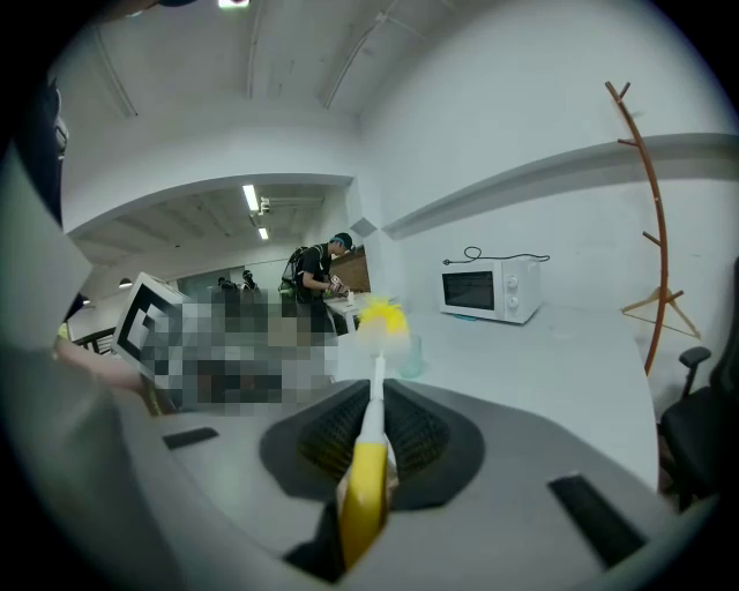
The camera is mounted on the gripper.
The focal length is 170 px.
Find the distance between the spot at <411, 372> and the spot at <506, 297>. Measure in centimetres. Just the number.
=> 45.6
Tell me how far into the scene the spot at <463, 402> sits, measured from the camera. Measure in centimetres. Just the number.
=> 6.6
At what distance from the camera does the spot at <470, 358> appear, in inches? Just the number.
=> 17.2
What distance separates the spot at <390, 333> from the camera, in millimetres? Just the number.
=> 162
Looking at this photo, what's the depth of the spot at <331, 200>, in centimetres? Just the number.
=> 304.6
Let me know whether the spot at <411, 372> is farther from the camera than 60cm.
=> no
